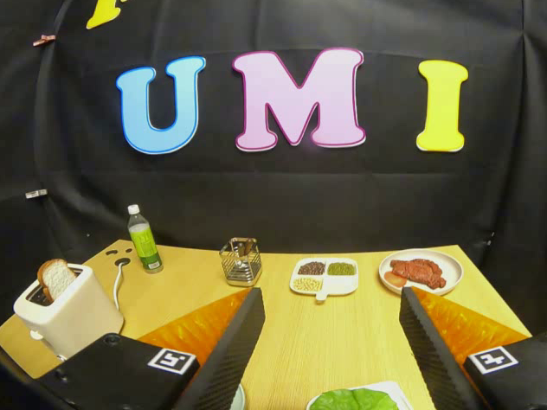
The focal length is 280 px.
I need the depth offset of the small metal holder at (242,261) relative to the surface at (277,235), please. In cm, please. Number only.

-20.3

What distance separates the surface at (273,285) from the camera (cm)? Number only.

66.5

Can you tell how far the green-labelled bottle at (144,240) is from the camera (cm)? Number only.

71.6

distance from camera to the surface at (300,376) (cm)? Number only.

37.6

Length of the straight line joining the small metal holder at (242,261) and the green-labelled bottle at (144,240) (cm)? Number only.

28.6

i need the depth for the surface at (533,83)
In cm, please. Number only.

53.6

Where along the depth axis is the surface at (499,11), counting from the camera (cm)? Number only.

49.2

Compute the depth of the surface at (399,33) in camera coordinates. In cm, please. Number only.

60.9

